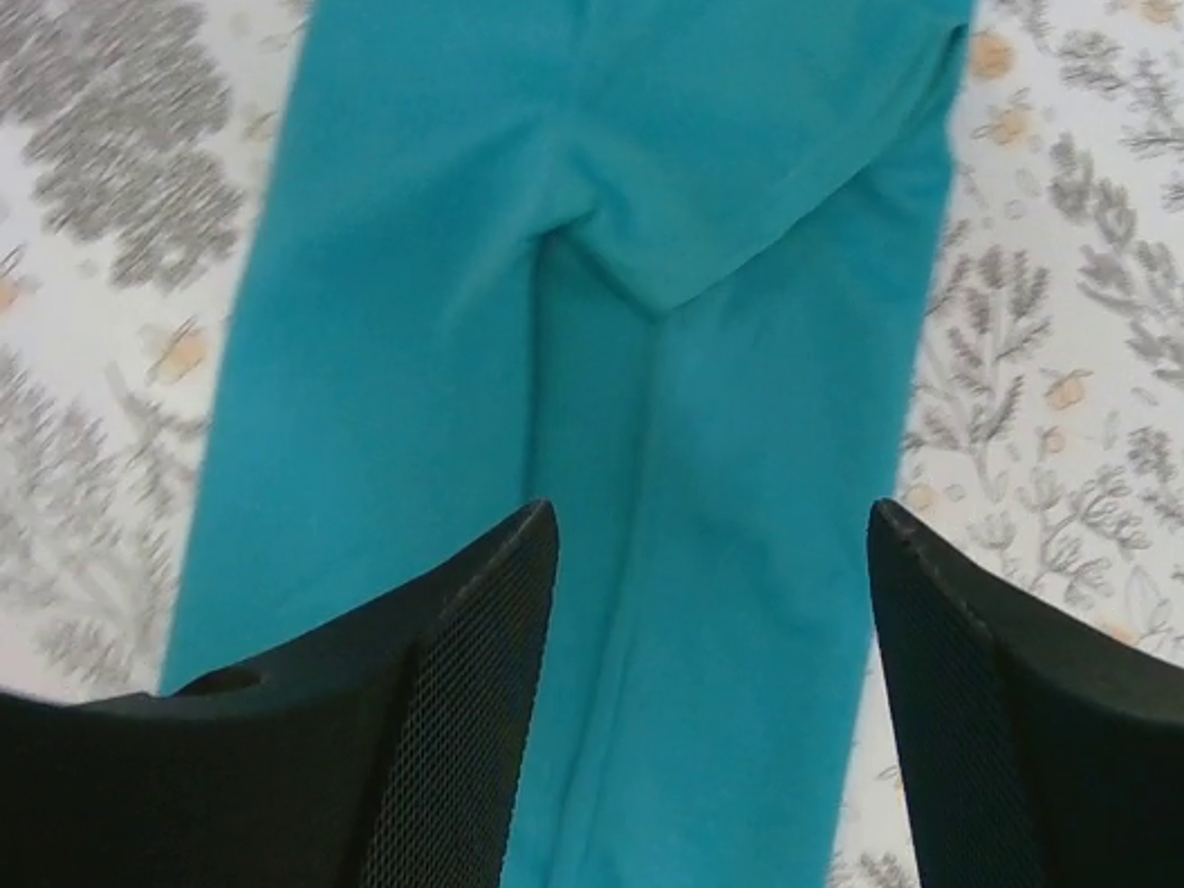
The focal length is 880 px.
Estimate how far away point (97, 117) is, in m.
0.285
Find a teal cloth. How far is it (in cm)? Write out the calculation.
Position in the image: (595, 245)
Endpoints: (235, 307), (900, 423)
Size in pixels = sqrt((900 - 235)^2 + (423 - 307)^2) = 675 px
Physical size ≈ 22.6 cm
Depth = focal length * physical size / size in pixels = 880 * 22.6 / 675 = 29.5 cm
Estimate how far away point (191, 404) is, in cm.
28.8
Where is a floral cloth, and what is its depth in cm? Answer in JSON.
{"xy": [1173, 398], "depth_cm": 32.7}
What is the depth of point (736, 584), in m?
0.302
